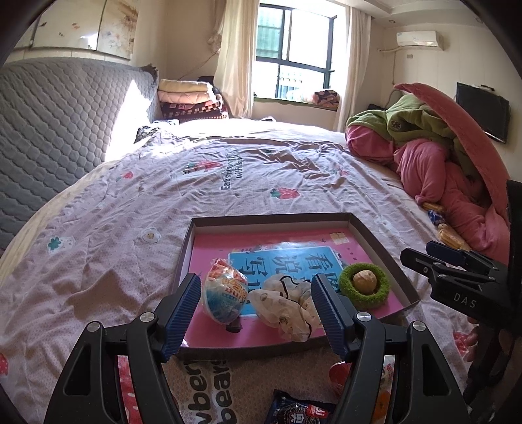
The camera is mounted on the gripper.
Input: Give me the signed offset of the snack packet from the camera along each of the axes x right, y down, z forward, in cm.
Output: (-3.3, 6.8, 18.7)
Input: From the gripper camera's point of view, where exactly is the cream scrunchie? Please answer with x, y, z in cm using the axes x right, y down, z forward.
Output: (2.3, 6.6, 14.9)
